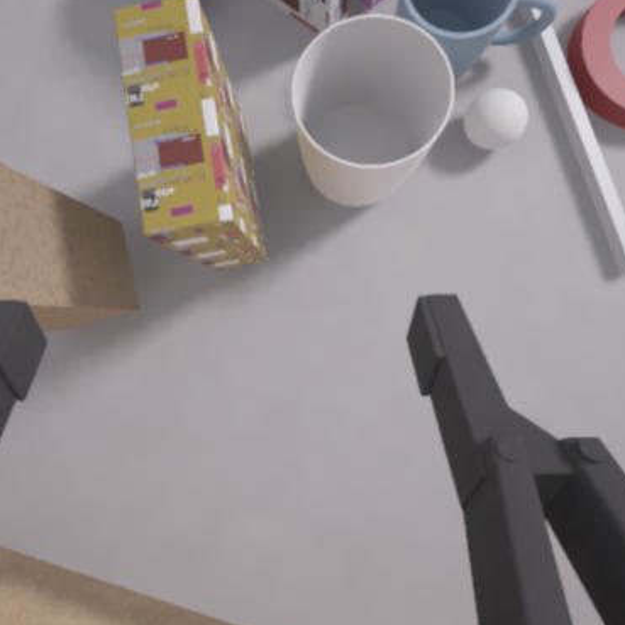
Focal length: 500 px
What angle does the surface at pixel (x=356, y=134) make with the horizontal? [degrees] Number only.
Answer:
0
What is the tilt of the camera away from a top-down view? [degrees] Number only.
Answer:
1
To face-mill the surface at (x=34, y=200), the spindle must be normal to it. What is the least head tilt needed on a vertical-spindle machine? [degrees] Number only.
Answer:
90
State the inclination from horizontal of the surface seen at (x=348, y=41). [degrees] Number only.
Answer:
89
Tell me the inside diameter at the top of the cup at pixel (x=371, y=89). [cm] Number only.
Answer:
9
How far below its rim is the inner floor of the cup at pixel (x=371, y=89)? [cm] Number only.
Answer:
11
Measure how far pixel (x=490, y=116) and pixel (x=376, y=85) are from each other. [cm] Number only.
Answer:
8
